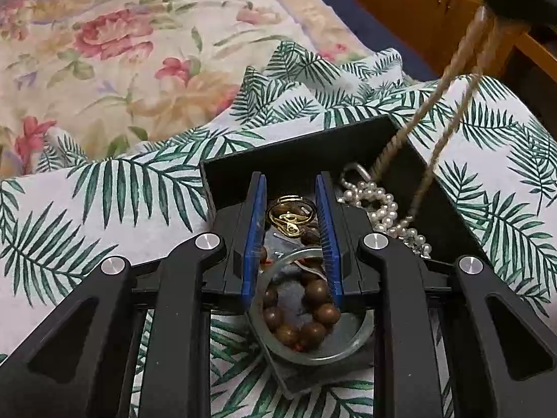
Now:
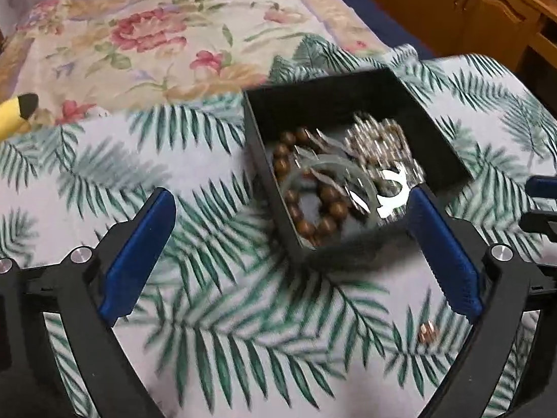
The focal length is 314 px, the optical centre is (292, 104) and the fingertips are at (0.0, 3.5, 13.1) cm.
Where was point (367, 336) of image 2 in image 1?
out of view
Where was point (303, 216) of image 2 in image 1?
[284, 316]
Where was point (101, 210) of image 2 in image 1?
[49, 297]
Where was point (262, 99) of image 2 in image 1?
[228, 166]
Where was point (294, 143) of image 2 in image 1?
[269, 215]
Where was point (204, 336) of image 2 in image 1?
out of view
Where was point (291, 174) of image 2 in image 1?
[268, 270]
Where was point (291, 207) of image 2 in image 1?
[268, 311]
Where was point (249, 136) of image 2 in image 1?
[212, 209]
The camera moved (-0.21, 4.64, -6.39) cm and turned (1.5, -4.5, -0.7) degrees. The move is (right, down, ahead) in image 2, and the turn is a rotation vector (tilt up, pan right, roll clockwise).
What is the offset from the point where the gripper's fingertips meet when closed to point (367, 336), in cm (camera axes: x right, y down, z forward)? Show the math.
In image 1: out of view, so can't triangulate
Depth by eye ≈ 15.6 cm
Right of the camera ≈ 4.8 cm
Down from the camera ≈ 14.9 cm
Offset = (right, down, depth) − fingertips = (4.8, 14.9, 15.6) − (0.0, 3.5, 13.1) = (4.8, 11.4, 2.5) cm
If I closed now, would that point be between the fingertips? no
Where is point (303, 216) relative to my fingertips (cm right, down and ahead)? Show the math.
In image 1: (284, 316)
Lens distortion: too large to triangulate
Depth by eye ≈ 21.0 cm
Right of the camera ≈ 0.8 cm
Down from the camera ≈ 7.9 cm
Offset = (right, down, depth) − fingertips = (0.8, 7.9, 21.0) − (0.0, 3.5, 13.1) = (0.8, 4.4, 7.9) cm
If I closed now, would that point be between the fingertips? no
